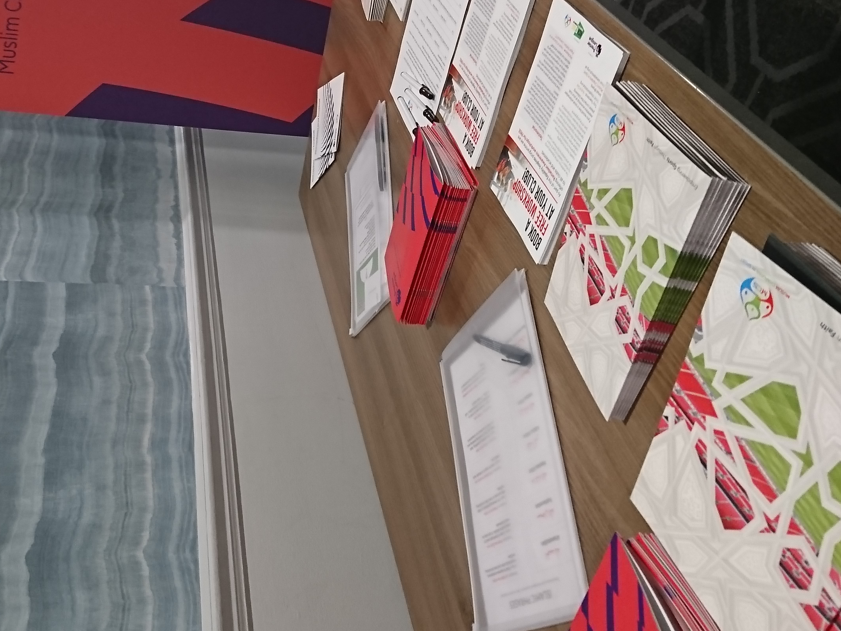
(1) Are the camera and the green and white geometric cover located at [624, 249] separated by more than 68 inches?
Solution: Nope
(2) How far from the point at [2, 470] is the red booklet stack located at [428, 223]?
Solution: About 23.5 inches
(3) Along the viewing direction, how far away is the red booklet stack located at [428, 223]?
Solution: About 43.5 inches
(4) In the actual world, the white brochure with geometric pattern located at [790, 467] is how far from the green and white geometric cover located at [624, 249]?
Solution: About 8.1 inches
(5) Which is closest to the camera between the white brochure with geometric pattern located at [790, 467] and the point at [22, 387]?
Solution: The white brochure with geometric pattern located at [790, 467]
